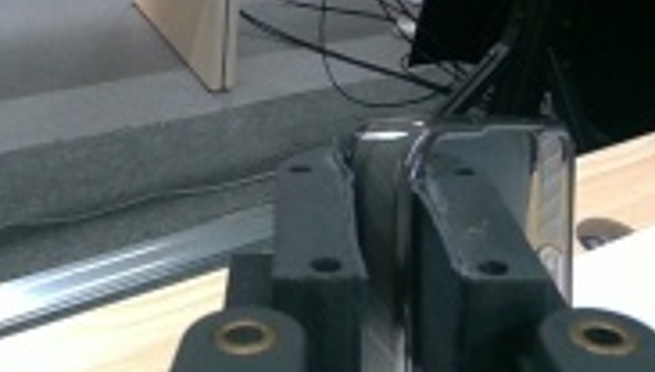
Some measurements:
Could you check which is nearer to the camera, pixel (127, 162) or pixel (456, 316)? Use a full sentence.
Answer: Of pixel (127, 162) and pixel (456, 316), the one in front from the camera's view is pixel (456, 316).
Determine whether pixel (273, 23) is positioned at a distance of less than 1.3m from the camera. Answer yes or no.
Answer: No.
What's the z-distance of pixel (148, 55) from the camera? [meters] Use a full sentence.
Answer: Pixel (148, 55) sits 2.0m from the camera.
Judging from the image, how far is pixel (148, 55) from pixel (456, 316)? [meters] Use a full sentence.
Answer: From pixel (148, 55) to pixel (456, 316) it is 2.0m.
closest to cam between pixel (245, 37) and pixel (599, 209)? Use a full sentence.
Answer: Of pixel (245, 37) and pixel (599, 209), the lower depth value goes to pixel (599, 209).
